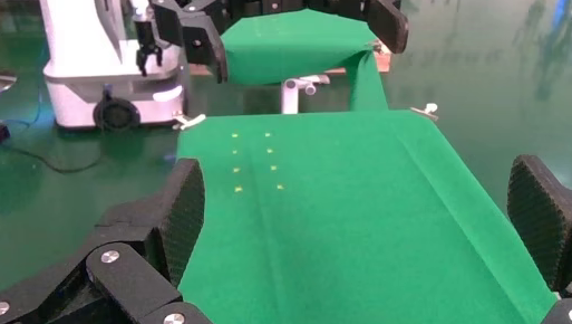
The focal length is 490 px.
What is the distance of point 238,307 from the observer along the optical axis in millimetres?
697

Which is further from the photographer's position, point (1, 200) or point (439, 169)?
point (1, 200)

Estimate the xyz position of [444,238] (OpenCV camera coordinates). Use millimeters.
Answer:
(270, 130, 813)

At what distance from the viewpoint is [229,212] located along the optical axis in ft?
2.847

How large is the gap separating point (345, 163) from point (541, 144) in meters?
1.658

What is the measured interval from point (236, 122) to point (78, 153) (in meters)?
1.315

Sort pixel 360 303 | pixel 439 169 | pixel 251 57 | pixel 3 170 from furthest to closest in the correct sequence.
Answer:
pixel 3 170, pixel 251 57, pixel 439 169, pixel 360 303

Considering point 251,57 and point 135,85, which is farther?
point 135,85

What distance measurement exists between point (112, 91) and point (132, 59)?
165 mm

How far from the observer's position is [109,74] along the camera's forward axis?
2165 millimetres

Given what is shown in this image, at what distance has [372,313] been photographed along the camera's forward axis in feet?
2.263

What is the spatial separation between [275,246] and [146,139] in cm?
161.1

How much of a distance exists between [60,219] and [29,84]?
4.300ft

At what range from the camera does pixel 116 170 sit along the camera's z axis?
2071mm

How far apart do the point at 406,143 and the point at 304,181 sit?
0.272m

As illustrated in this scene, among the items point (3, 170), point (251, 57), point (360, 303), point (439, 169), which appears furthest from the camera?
point (3, 170)

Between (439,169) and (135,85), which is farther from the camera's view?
(135,85)

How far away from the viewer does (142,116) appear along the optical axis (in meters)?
2.279

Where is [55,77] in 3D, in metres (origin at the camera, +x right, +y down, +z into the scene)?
(-0.975, -0.360, 2.134)

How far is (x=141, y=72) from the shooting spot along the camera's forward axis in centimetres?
205.5

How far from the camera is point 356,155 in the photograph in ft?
3.374

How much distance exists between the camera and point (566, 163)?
6.917 feet

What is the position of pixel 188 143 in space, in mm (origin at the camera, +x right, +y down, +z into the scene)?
(-204, -40, 1057)
